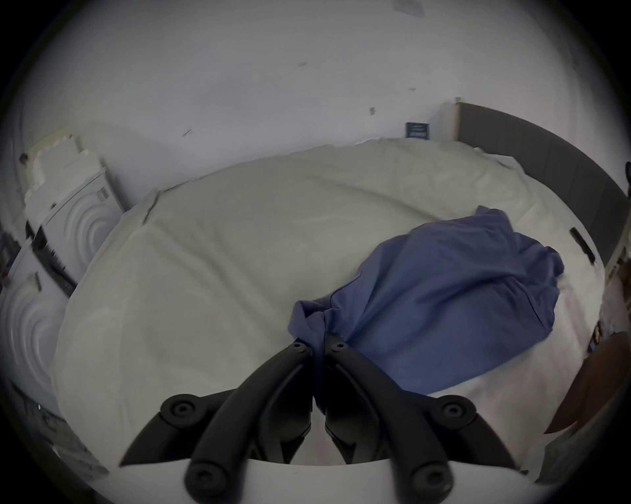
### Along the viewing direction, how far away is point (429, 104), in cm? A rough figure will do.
76

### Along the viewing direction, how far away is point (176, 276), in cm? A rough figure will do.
27

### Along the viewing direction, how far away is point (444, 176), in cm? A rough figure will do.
45

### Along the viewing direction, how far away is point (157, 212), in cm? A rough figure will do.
52

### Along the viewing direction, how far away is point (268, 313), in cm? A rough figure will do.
21

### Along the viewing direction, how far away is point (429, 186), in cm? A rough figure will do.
40

